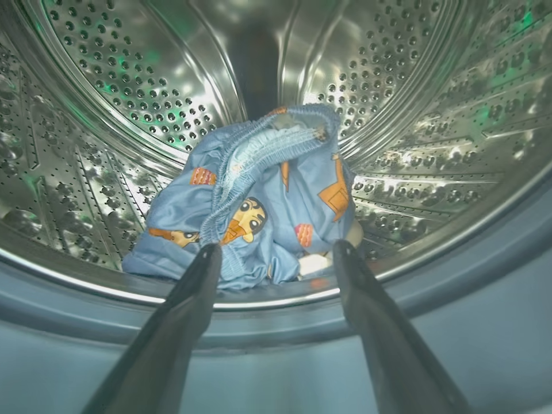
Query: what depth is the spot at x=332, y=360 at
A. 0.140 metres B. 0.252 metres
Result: A. 0.140 metres
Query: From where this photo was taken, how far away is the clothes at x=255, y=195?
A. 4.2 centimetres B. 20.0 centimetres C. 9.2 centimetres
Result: B. 20.0 centimetres
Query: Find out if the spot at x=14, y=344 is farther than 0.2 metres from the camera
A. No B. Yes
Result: A. No
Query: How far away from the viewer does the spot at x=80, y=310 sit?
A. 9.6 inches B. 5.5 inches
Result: B. 5.5 inches
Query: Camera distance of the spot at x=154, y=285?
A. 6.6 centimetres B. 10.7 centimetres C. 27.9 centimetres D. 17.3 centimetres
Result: D. 17.3 centimetres
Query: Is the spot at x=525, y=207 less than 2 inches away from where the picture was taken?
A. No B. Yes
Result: A. No
